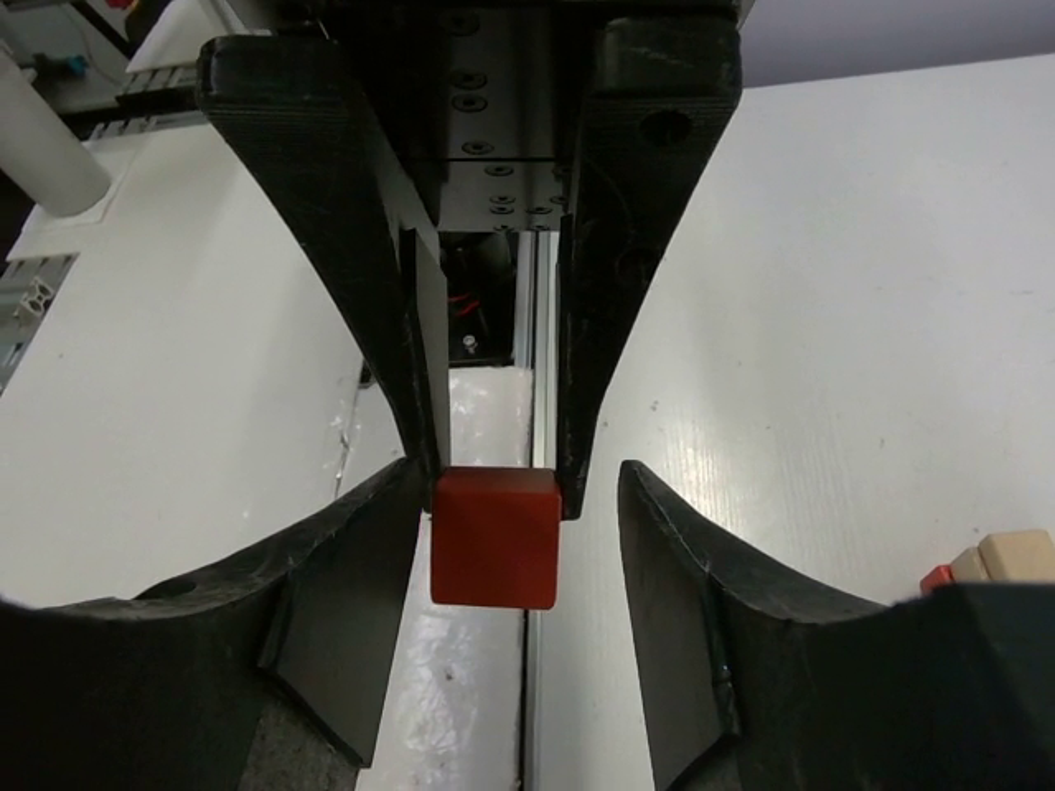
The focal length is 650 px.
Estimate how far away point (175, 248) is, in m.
0.69
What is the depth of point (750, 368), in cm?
50.0
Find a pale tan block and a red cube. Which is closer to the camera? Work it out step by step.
Pale tan block: at (1019, 556), depth ≈ 32.7 cm
Red cube: at (497, 514), depth ≈ 15.2 cm
Compare the depths: 15.2 < 32.7
Answer: red cube
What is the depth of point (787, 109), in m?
0.66
